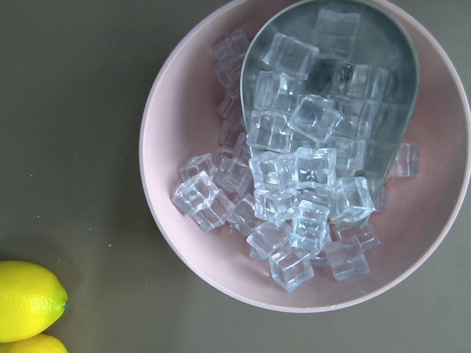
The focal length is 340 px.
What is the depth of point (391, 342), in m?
0.327
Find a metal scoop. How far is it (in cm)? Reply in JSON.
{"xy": [397, 59], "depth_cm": 19.0}
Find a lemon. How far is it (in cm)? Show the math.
Pixel: (26, 297)
Opposite edges: (34, 264), (34, 334)
Size in pixels = 334 - 264 = 70 px
Physical size ~ 6.0 cm
Distance from the camera = focal length * physical size / size in pixels = 340 * 6.0 / 70 = 29.1 cm
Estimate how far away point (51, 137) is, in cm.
31.7
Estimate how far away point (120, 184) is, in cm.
32.0
